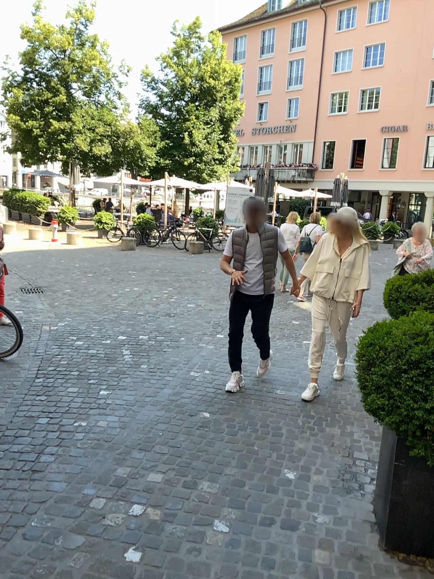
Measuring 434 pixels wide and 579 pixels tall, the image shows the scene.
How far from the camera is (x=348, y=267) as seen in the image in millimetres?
4234

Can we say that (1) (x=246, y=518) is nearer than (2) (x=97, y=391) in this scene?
Yes

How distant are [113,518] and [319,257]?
9.03ft

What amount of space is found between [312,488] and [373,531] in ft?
1.51

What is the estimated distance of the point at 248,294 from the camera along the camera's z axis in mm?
4254

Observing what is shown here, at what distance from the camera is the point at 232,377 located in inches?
169

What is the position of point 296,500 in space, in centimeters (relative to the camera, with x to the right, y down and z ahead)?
(44, 120, 273)

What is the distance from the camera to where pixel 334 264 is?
426cm

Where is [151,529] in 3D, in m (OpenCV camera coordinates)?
(-0.33, 1.21, 2.41)

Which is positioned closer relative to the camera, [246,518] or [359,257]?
[246,518]

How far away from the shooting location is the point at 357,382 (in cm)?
249

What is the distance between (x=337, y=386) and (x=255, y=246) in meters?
1.56

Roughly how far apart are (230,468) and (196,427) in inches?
24.5

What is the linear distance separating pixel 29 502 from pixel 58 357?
250 centimetres

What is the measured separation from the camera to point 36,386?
4.22 m

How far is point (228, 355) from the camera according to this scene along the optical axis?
4.44 meters

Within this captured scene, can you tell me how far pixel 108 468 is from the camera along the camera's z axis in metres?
2.96

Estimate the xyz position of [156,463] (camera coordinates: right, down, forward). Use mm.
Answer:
(-391, 1110, 3045)

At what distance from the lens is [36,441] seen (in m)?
3.28

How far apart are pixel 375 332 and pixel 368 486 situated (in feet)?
3.50
